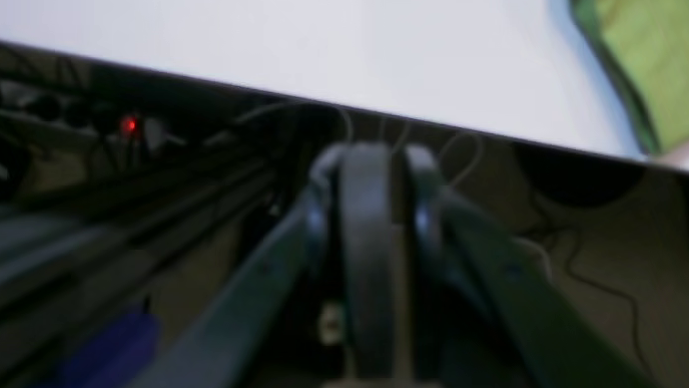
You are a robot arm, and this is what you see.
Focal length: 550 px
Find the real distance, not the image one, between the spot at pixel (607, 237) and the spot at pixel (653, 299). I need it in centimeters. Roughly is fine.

15 cm

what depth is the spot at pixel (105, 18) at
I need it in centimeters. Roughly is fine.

14 cm

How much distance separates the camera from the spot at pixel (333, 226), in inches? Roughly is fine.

4 in

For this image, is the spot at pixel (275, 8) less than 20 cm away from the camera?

yes

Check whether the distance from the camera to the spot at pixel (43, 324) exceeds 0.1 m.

yes

